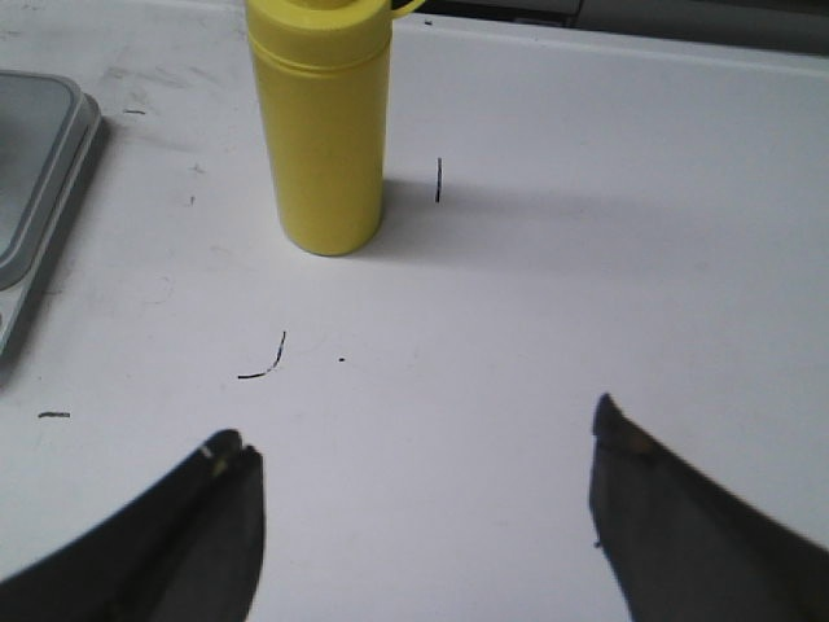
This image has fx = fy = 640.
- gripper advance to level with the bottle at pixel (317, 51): 0.178 m.
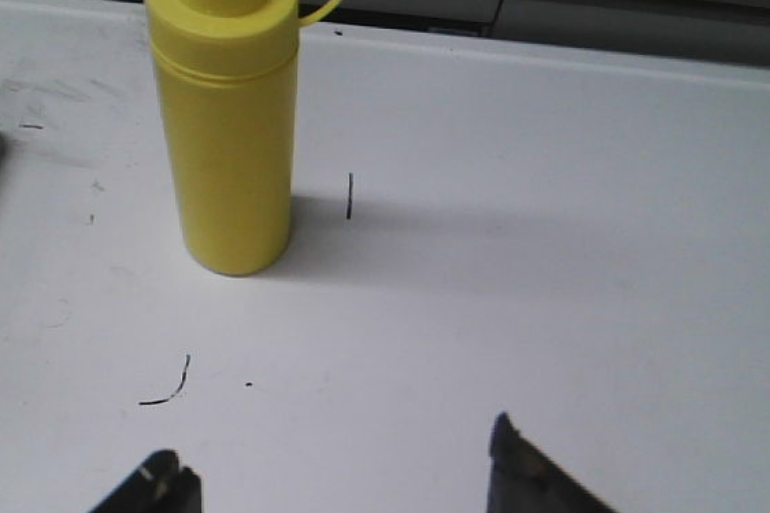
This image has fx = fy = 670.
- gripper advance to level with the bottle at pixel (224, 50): 0.179 m.
